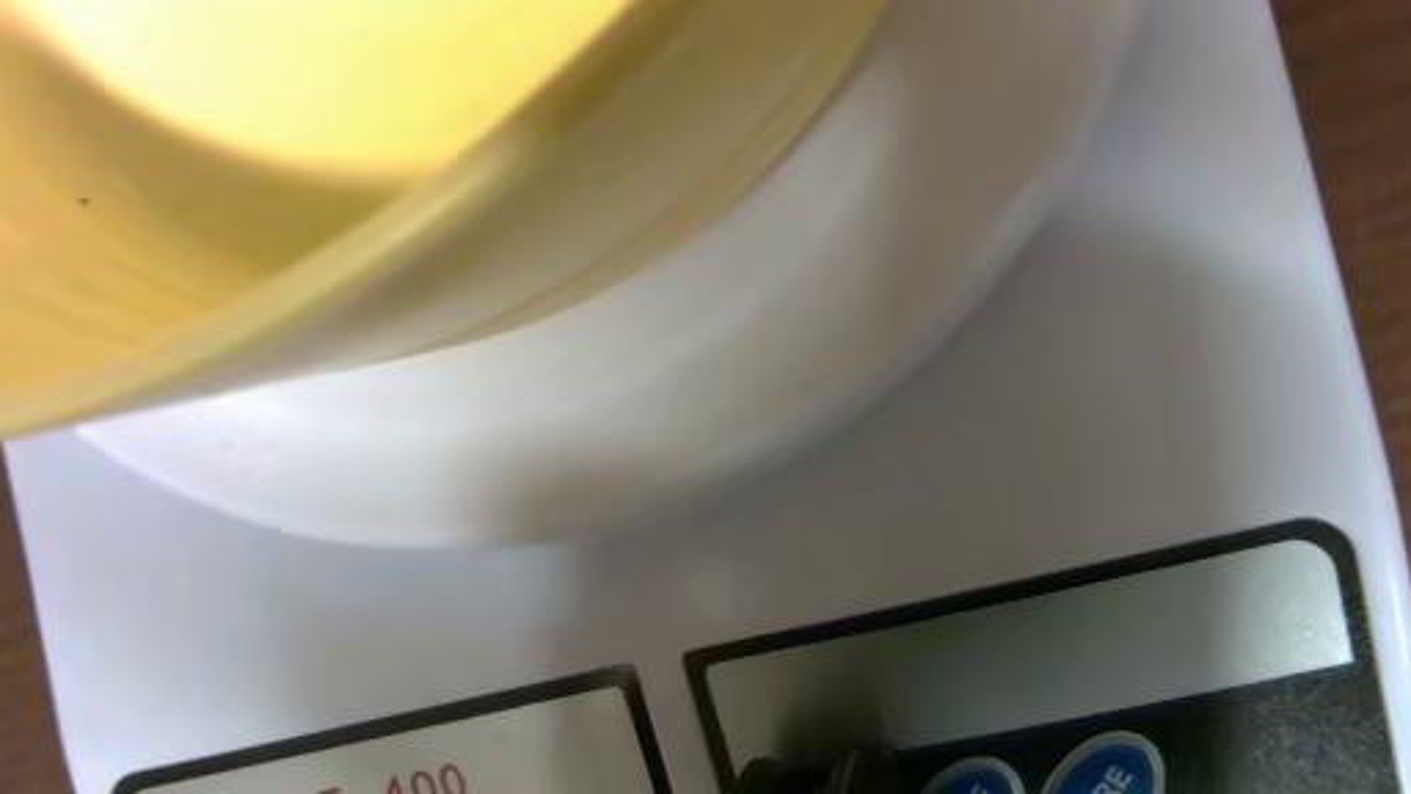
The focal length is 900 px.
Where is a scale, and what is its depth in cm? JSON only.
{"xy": [1059, 583], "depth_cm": 9.1}
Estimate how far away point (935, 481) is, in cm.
9.2
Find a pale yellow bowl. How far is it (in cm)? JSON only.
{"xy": [194, 246], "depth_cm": 8.0}
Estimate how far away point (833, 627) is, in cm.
9.4
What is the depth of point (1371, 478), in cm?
8.7
